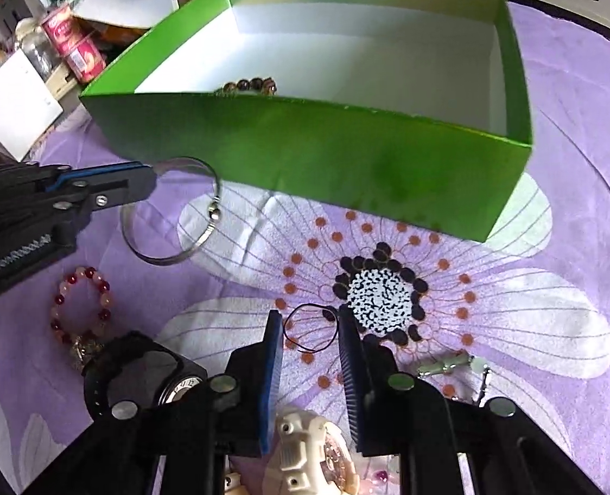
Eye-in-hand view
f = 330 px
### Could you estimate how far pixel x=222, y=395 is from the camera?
~0.073 m

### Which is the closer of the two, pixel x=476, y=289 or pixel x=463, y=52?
Pixel x=476, y=289

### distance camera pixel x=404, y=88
~0.228 m

